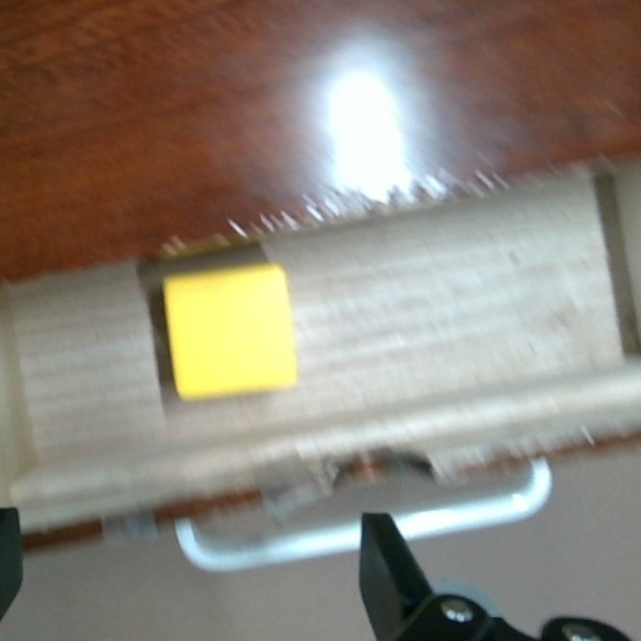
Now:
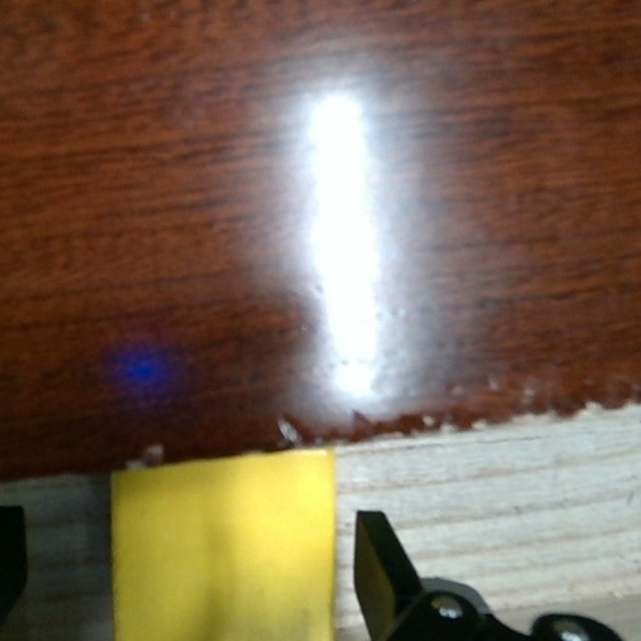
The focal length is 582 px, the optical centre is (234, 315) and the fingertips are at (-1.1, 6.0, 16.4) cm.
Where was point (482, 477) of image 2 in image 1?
[404, 306]
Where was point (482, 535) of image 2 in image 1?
[411, 345]
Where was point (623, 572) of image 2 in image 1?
[514, 366]
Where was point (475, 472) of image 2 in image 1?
[399, 302]
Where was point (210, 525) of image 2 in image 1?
[218, 312]
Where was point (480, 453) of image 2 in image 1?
[400, 289]
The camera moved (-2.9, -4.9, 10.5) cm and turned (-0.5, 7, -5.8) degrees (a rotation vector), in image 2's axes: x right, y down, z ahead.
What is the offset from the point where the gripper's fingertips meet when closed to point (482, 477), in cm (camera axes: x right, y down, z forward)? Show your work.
In image 1: (404, 306)
Lens distortion: small
Corrected for the turn = (404, 306) rotated by (0.5, -7, 5.8) degrees = (330, 314)
Shift in y = 314 - 477 = -163 px
Pixels from centre = 314 - 315 = -1 px
Depth = (focal length × move down - pixels from centre × move ahead) / shift = (582 × (-4.9) - (-1) × 10.5) / (-163) = (-2851.8 - (-10.5)) / (-163) = -2841.3 / (-163) = 17.4 cm
Right of the camera = (x - centre x) × depth / focal length = (482 - 234) × 17.4 / 582 = 7.4 cm
Down from the camera = (y - centre y) × depth / focal length = (477 - 315) × 17.4 / 582 = 4.8 cm
From the fingertips = (right, down, depth) - fingertips = (7.4, 4.8, 17.4) - (-1.1, 6.0, 16.4) = (8.5, -1.2, 1.0) cm
Is that point where the fingertips would close? no
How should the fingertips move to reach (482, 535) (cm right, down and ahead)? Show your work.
In image 1: (411, 345)
Lens distortion: small
Corrected for the turn = (411, 345) rotated by (0.5, -7, 5.8) degrees = (332, 353)
Shift in y = 353 - 535 = -182 px
Pixels from centre = 353 - 315 = 38 px
Depth = (focal length × move down - pixels from centre × move ahead) / shift = (582 × (-4.9) - 38 × 10.5) / (-182) = (-2851.8 - 399) / (-182) = -3250.8 / (-182) = 17.9 cm
Right of the camera = (x - centre x) × depth / focal length = (482 - 234) × 17.9 / 582 = 7.6 cm
Down from the camera = (y - centre y) × depth / focal length = (535 - 315) × 17.9 / 582 = 6.8 cm
From the fingertips = (right, down, depth) - fingertips = (7.6, 6.8, 17.9) - (-1.1, 6.0, 16.4) = (8.7, 0.8, 1.5) cm
Is that point where the fingertips would close? no
